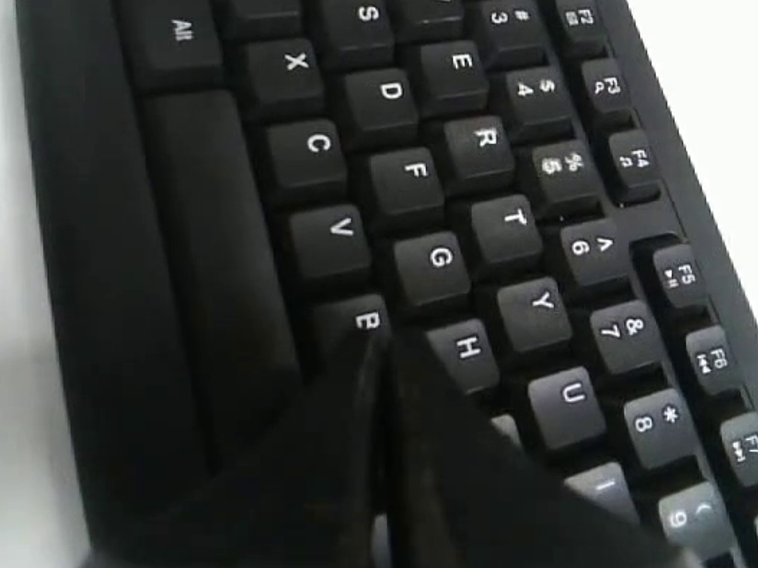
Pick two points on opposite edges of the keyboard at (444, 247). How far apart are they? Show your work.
Actual size ~ 15.0 cm
Opposite edges: (45, 247), (722, 247)
Apparent size = 722 - 45 = 677 px
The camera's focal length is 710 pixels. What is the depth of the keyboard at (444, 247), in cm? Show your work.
Depth = focal length * actual size / apparent size = 710 * 15.0 / 677 = 15.7 cm
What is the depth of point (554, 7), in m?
0.176
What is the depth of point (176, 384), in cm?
12.8
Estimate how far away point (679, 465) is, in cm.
14.8
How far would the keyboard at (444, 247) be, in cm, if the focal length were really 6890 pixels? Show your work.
Depth = focal length * actual size / apparent size = 6890 * 15.0 / 677 = 152.7 cm
